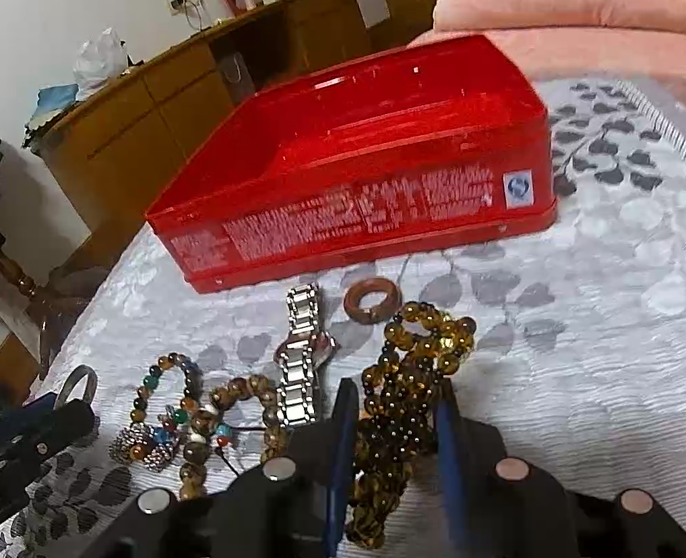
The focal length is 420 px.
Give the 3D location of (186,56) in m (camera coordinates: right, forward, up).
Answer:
(-0.713, 1.536, 0.964)

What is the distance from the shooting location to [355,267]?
0.796ft

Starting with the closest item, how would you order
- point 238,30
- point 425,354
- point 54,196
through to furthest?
point 425,354 < point 54,196 < point 238,30

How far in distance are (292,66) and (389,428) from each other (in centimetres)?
244.3

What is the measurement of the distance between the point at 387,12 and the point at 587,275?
4.202 meters

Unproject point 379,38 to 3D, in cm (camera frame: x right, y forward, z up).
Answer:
(24.9, 310.7, 205.5)

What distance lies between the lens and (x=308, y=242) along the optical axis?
0.237 meters

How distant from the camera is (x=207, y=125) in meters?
1.706

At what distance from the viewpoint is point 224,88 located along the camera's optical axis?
1.736 metres

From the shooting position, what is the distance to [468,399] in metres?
0.157

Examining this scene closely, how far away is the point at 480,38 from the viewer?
32.0 cm

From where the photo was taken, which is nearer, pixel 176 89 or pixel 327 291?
pixel 327 291

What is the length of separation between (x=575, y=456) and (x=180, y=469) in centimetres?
16.8

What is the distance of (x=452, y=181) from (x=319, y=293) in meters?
0.095

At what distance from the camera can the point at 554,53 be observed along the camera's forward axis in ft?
1.959

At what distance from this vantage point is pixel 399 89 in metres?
0.377

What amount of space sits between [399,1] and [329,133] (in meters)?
3.871

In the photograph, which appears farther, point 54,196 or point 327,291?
point 54,196

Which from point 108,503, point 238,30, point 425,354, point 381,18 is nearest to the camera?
point 425,354

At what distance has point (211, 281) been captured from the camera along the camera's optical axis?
27.1 centimetres

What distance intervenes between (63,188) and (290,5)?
4.970 feet

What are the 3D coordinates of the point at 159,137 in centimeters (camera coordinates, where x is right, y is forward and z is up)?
(-76.9, 152.2, 57.8)

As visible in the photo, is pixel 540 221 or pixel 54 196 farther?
pixel 54 196
